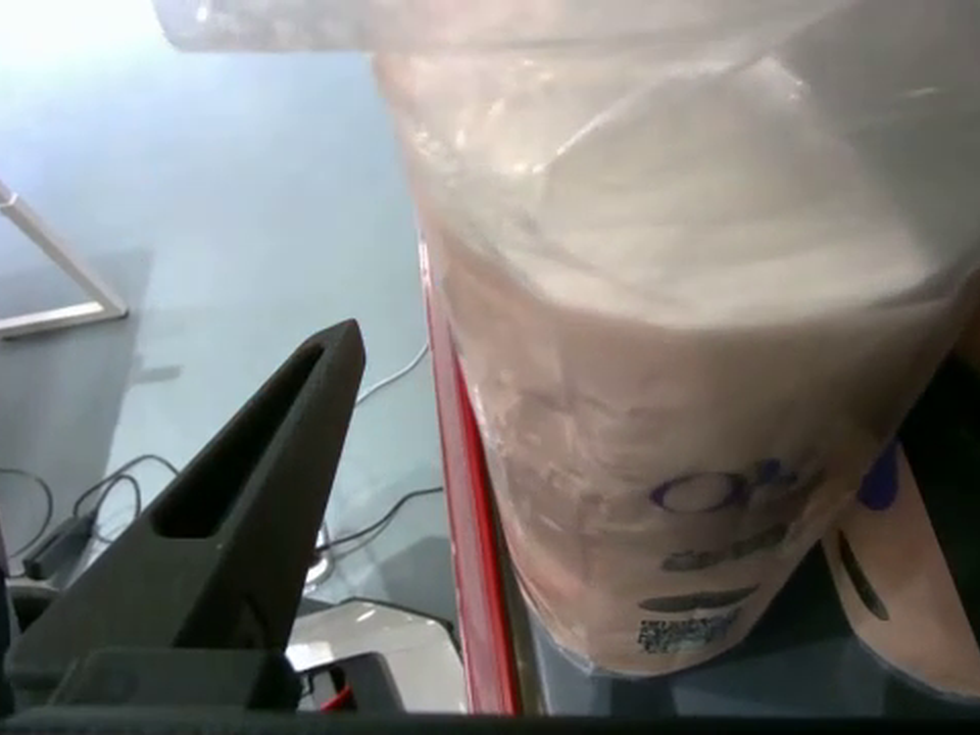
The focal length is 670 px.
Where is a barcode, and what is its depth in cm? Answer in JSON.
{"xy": [668, 635], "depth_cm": 15.8}
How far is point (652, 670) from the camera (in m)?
0.20
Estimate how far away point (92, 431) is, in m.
1.42
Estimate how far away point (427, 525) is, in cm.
125.5
